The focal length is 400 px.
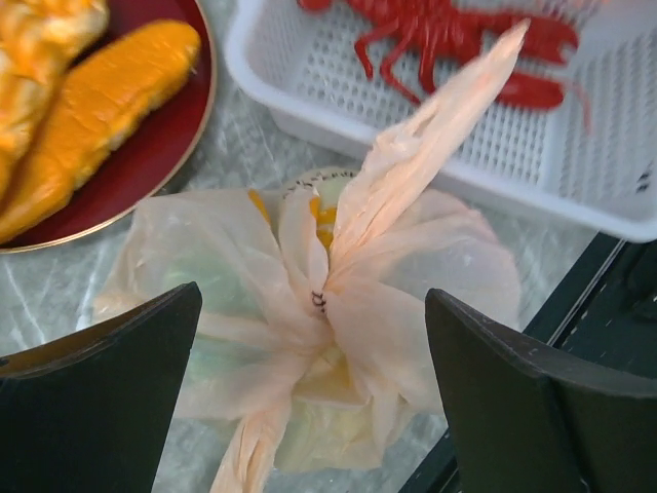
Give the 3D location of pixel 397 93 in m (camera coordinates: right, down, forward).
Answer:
(0.067, -0.148, 0.382)

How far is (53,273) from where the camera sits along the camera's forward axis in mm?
297

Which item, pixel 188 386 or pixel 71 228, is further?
pixel 71 228

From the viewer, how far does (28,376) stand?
0.067 meters

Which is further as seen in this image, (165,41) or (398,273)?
(165,41)

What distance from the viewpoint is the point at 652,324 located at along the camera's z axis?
0.397m

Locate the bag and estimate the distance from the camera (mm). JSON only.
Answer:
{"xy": [385, 316], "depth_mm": 203}

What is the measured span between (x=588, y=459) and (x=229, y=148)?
0.332m

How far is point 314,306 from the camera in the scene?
20.3 centimetres

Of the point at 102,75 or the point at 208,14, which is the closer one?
the point at 102,75

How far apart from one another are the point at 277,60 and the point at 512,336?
299 mm

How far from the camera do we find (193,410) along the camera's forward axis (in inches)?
7.60

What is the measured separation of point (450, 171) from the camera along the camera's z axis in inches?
10.31

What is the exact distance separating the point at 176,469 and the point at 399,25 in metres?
0.403

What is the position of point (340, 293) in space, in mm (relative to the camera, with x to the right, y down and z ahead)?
(7, 22, 202)

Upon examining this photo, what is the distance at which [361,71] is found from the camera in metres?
0.379

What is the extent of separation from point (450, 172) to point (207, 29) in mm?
232

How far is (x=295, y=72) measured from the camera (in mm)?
363
